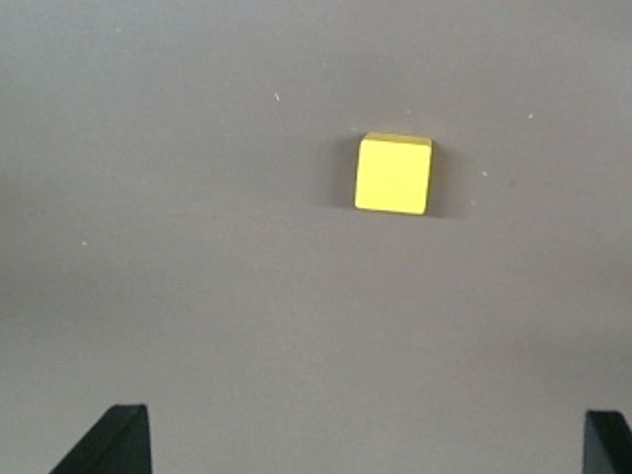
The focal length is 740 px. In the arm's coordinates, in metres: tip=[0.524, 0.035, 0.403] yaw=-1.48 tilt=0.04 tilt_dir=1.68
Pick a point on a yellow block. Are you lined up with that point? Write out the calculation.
Yellow block: at (394, 161)
Spot straight below the gripper: (420, 185)
Gap right in the image ≈ -0.019 m
Gap up in the image ≈ 0.017 m
Image right, in the arm's axes = (cos(yaw), sin(yaw)) = (cos(-1.48), sin(-1.48)) = (0.091, -0.996)
Image up, in the arm's axes = (-sin(yaw), cos(yaw)) = (0.996, 0.091)
Move = gap right × image right + gap up × image up = -0.019 × (0.091, -0.996) + 0.017 × (0.996, 0.091) = (0.015, 0.020) m
New position = tip + move = (0.524, 0.035) + (0.015, 0.020) = (0.539, 0.055) m
Distance to move = √(0.015² + 0.020²) = 0.025 m
Lined up (within 0.02 m)? 0.025 ≥ 0.02, so no
